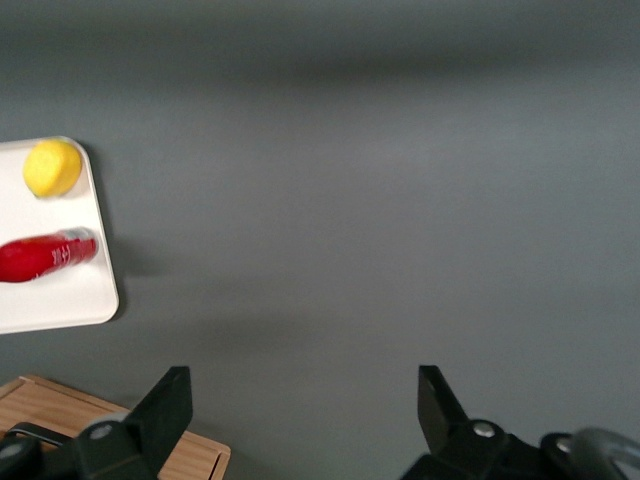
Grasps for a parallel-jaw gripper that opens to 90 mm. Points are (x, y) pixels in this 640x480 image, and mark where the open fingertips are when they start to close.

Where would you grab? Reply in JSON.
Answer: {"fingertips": [[45, 138], [63, 200]]}

